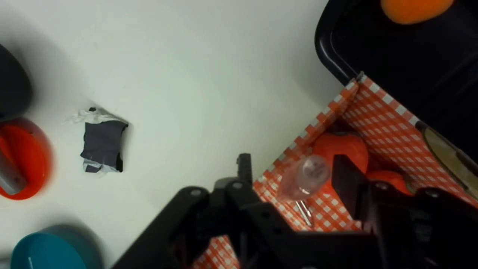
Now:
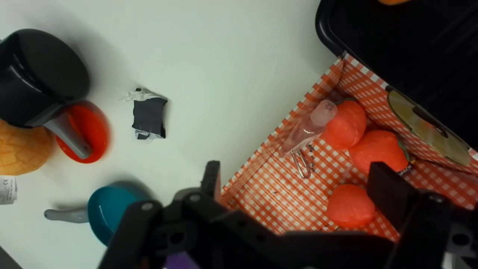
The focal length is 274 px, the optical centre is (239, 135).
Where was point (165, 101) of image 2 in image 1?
[125, 125]
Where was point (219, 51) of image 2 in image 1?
[196, 69]
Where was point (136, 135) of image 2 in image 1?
[84, 166]
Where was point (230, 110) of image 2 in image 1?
[205, 141]
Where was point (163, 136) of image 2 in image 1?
[120, 169]
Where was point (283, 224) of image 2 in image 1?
out of view
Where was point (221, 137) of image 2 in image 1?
[192, 174]
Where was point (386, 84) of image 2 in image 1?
[416, 119]
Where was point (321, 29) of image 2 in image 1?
[322, 49]
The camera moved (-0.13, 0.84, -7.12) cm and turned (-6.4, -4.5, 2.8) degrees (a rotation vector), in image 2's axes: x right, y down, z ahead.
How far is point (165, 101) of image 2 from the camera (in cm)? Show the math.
Match in image 1: (125, 125)
Lens distortion: small
Without the rotation = (125, 125) rotated by (6.4, 4.5, -2.8) degrees = (148, 100)
Parallax in x = 148 − 165 = -17 px
Pixels from centre = 148 − 239 = -91 px
Depth = (focal length × move right − pixels from centre × move ahead) ÷ parallax = (274 × (-0.13) − (-91) × (-7.12)) ÷ (-17) = (-35.62 − 647.92) ÷ (-17) = -683.54 ÷ (-17) = 40.2 cm
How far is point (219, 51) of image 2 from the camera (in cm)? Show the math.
Match in image 1: (196, 69)
Lens distortion: small
Without the rotation = (196, 69) rotated by (6.4, 4.5, -2.8) degrees = (213, 38)
Parallax in y = 38 − 51 = -13 px
Pixels from centre = 38 − 135 = -97 px
Depth = (focal length × move down − pixels from centre × move ahead) ÷ parallax = (274 × 0.84 − (-97) × (-7.12)) ÷ (-13) = (230.16 − 690.64) ÷ (-13) = -460.48 ÷ (-13) = 35.4 cm
